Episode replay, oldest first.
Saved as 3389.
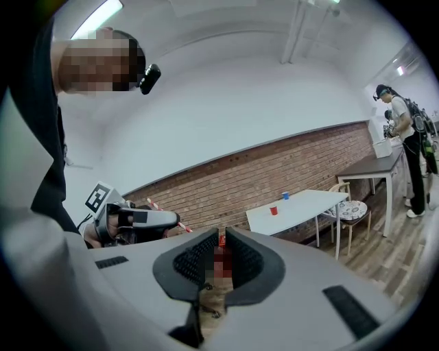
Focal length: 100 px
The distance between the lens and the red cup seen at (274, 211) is 79.5cm.
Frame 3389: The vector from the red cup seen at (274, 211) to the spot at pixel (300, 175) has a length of 73.0cm.
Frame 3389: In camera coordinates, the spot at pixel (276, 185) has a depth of 117.9cm.
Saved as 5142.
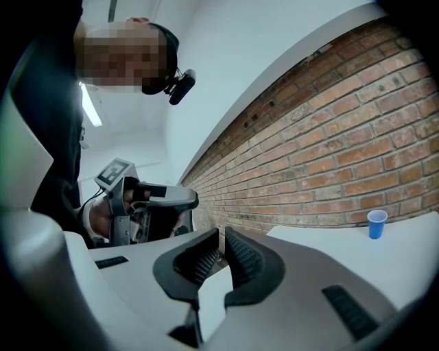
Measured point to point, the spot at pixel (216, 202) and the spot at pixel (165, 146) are 254.9cm apart.
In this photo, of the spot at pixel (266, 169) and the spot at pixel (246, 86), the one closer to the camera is the spot at pixel (246, 86).
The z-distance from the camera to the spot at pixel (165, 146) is 277.7cm.
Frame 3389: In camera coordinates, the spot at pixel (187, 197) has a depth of 131.0cm.
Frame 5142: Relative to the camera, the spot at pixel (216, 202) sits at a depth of 117.6cm.
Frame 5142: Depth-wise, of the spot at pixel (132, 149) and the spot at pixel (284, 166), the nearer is the spot at pixel (284, 166).
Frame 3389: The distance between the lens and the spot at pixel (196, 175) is 131.1cm.
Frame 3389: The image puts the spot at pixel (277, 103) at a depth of 109.7cm.
